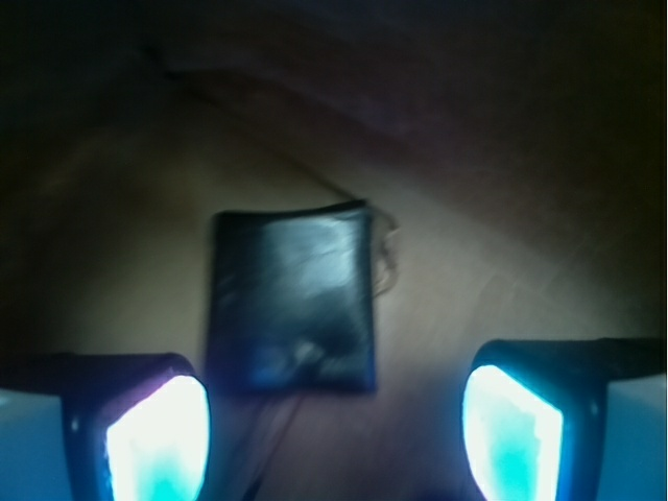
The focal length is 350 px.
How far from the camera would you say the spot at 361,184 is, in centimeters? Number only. 11.1
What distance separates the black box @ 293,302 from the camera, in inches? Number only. 3.3
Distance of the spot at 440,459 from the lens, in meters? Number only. 0.098
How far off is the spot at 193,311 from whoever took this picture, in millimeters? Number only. 103
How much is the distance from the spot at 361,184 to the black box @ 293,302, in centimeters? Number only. 4.8
